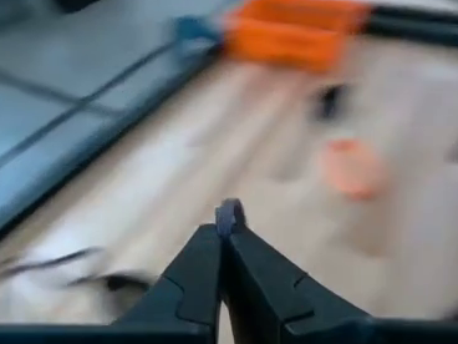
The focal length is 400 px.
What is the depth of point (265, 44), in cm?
52.4
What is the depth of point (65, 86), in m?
2.429
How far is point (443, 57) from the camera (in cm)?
50.8
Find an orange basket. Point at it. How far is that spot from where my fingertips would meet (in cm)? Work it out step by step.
Where the fingertips would meet: pixel (224, 244), depth ≈ 11.0 cm
Orange basket: pixel (301, 33), depth ≈ 48.5 cm
Ahead = object depth - fingertip depth = 48.5 - 11.0 = 37.5 cm
Right of the fingertips ≈ 12.9 cm
Down from the fingertips ≈ -18.9 cm
Total distance = sqrt(ahead^2 + right^2 + down^2) = sqrt(37.5^2 + 12.9^2 + (-18.9)^2) = 43.9 cm
